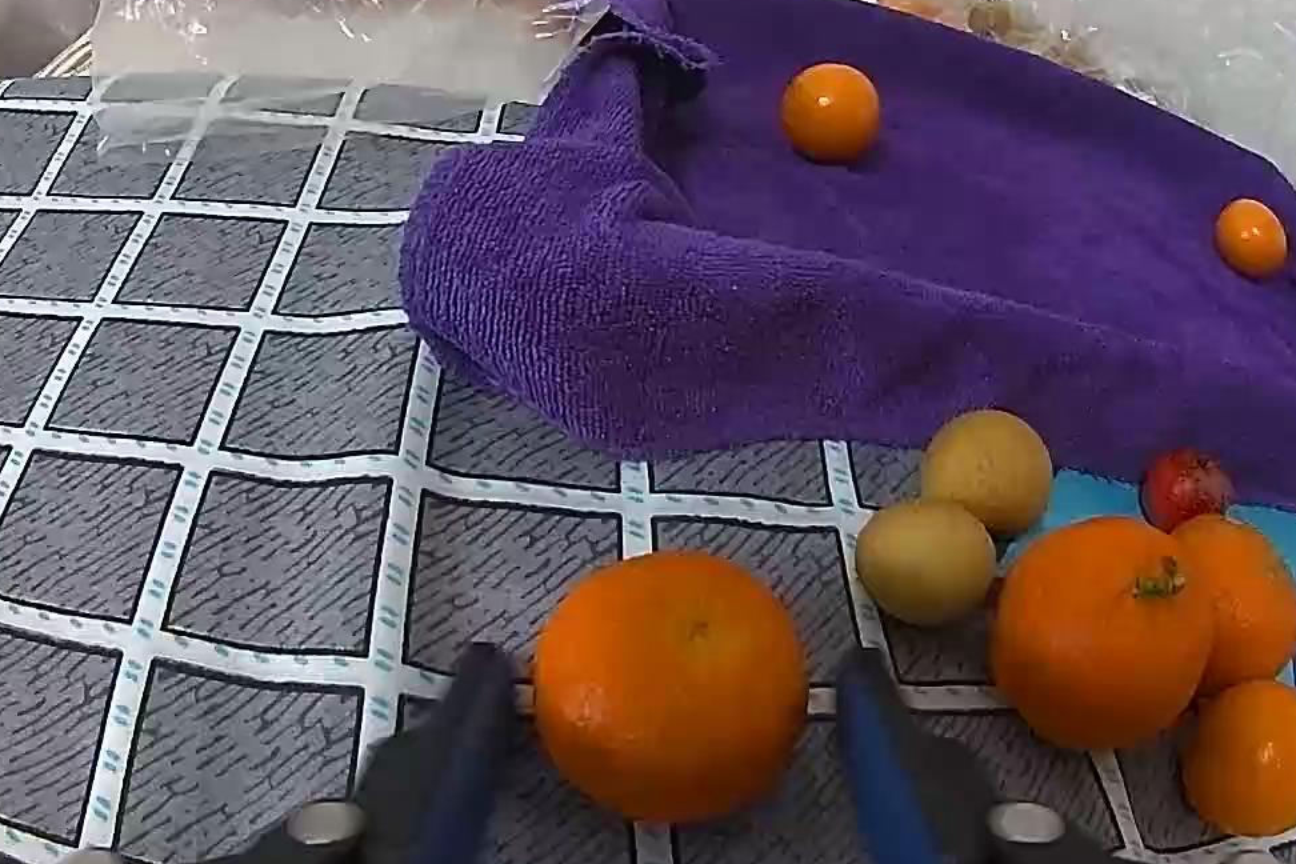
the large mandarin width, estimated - 0.037 m
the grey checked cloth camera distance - 0.113 m
